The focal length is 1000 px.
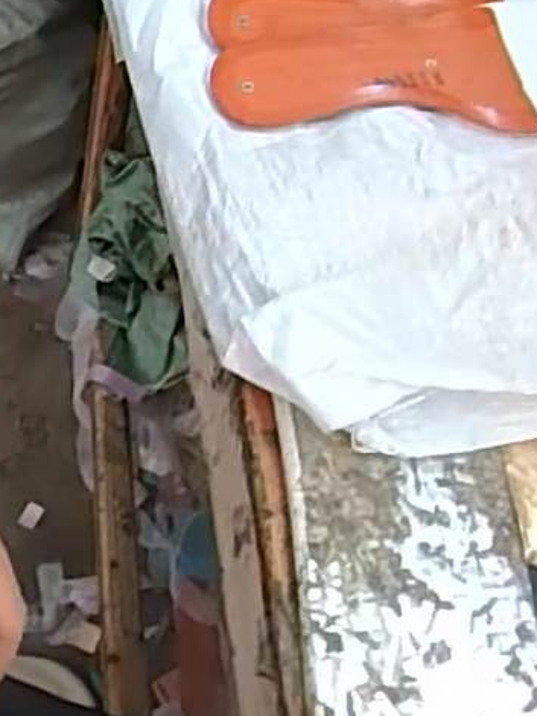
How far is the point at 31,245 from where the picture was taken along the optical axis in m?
1.31

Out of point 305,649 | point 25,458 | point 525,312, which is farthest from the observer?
point 25,458

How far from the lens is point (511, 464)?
435 millimetres

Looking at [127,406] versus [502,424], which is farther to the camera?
[127,406]

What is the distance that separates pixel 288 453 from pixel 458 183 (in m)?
0.17

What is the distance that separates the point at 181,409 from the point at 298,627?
0.72 meters

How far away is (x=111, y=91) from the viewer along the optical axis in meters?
1.02

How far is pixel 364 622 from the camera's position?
0.39 meters

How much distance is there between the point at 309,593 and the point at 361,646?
2.6cm

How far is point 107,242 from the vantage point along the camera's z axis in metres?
0.98

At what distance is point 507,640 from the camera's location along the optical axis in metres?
0.40

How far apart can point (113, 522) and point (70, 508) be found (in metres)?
0.15

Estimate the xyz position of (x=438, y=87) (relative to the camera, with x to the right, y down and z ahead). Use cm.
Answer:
(8.9, -14.1, 51.7)

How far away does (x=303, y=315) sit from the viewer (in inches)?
16.46

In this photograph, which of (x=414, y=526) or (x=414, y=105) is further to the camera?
(x=414, y=105)

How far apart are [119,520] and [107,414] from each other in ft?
0.38

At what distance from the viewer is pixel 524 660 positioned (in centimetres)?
39.5

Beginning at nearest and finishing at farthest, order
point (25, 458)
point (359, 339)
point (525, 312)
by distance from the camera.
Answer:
point (359, 339)
point (525, 312)
point (25, 458)

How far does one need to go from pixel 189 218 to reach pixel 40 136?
0.77 m

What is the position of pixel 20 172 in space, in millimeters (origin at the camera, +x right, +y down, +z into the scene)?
(-316, -236, 1241)

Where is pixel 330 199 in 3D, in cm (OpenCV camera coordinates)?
(2.9, -7.5, 46.9)

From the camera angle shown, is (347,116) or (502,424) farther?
(347,116)

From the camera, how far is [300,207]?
46.3 cm
